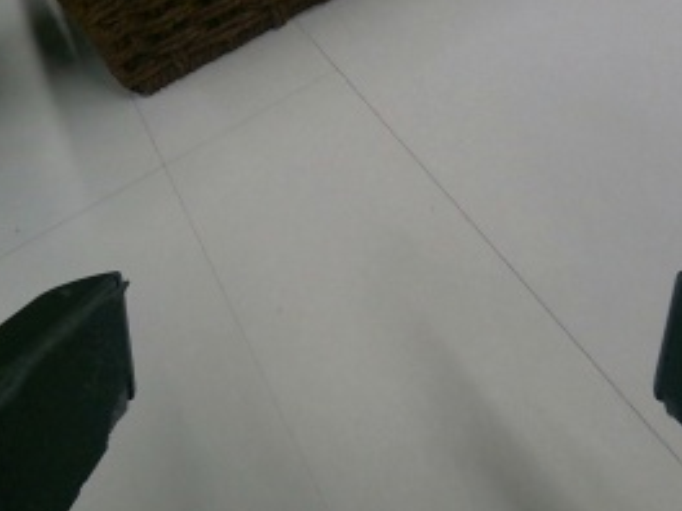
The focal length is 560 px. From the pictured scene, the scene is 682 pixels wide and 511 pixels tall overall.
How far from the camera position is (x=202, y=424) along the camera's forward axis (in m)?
0.19

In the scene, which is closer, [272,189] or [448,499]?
[448,499]

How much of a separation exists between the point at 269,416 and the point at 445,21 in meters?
0.20

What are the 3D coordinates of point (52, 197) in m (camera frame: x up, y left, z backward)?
(0.027, 0.136, -0.264)

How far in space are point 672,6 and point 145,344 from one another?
0.26m

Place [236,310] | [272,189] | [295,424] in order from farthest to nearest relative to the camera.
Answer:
[272,189]
[236,310]
[295,424]

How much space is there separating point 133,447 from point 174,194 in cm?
10.9

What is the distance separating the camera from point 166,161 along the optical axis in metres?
0.26

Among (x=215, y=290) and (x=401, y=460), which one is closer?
(x=401, y=460)

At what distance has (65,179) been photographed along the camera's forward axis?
269 millimetres

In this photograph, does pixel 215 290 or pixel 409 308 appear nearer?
pixel 409 308

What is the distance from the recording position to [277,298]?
208mm

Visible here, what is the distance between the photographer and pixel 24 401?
0.06 m

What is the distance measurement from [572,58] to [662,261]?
0.10 meters

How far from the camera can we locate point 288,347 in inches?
7.74

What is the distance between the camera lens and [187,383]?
199mm

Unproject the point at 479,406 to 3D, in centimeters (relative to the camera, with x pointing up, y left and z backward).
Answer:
(-4.6, -4.2, -17.2)

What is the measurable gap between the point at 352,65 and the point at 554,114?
9.5cm

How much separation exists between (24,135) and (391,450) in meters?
0.25

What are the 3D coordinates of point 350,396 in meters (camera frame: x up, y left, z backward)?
(-0.046, -0.003, -0.182)

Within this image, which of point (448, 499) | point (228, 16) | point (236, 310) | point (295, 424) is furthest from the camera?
point (228, 16)

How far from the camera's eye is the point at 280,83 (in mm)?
269

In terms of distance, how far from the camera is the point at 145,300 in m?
0.22
